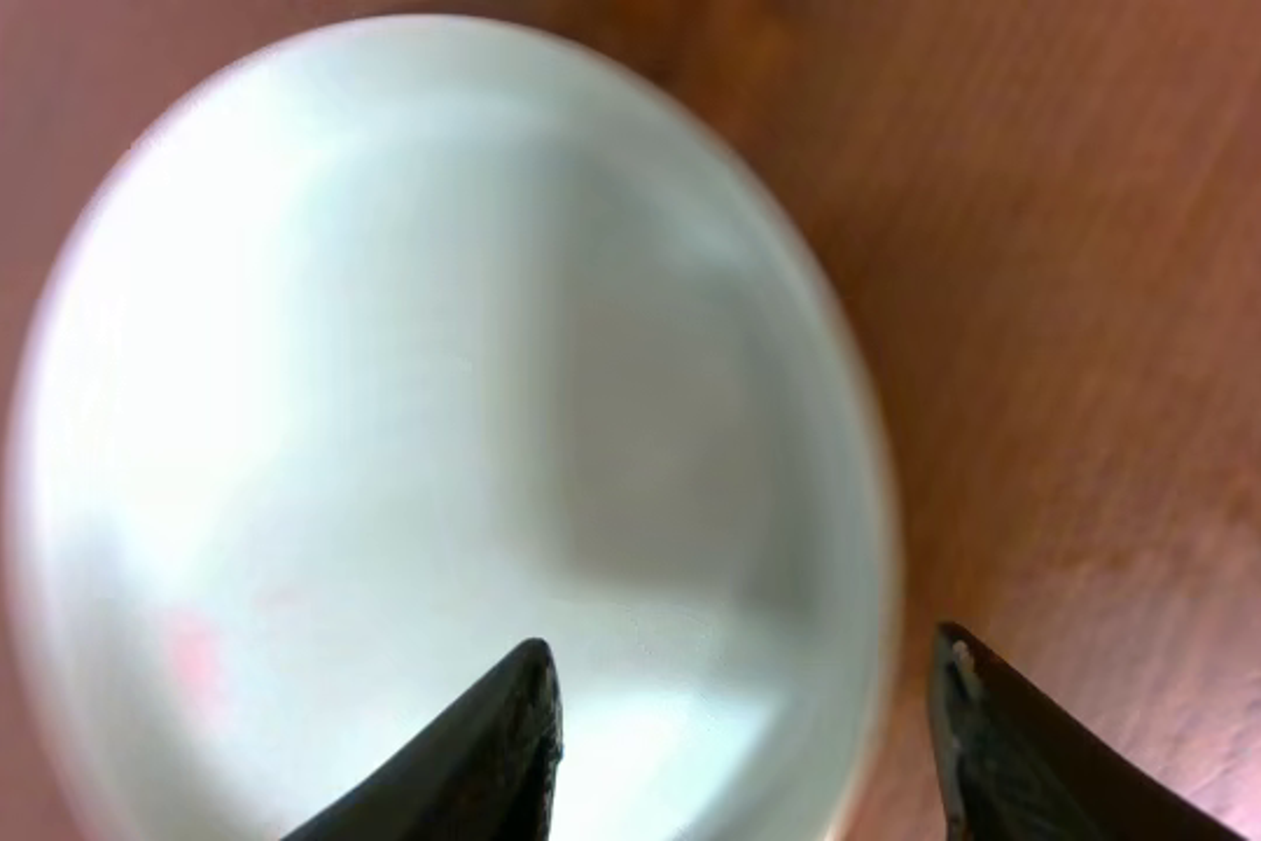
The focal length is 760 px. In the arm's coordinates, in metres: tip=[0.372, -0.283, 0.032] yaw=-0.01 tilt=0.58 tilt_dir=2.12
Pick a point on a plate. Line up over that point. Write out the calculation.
Plate: at (440, 409)
Going straight down, the gripper lands at: (797, 628)
Offset right in the image ≈ -0.074 m
Offset up in the image ≈ 0.039 m
Image right, in the arm's axes = (cos(yaw), sin(yaw)) = (cos(-0.01), sin(-0.01)) = (1.000, -0.010)
Image up, in the arm's axes = (-sin(yaw), cos(yaw)) = (0.010, 1.000)
Move = offset right × image right + offset up × image up = -0.074 × (1.000, -0.010) + 0.039 × (0.010, 1.000) = (-0.074, 0.040) m
New position = tip + move = (0.372, -0.283) + (-0.074, 0.040) = (0.298, -0.243) m
Distance to move = √((-0.074)² + 0.040²) = 0.084 m
Lined up already (within 0.02 m)? 0.084 ≥ 0.02, so no
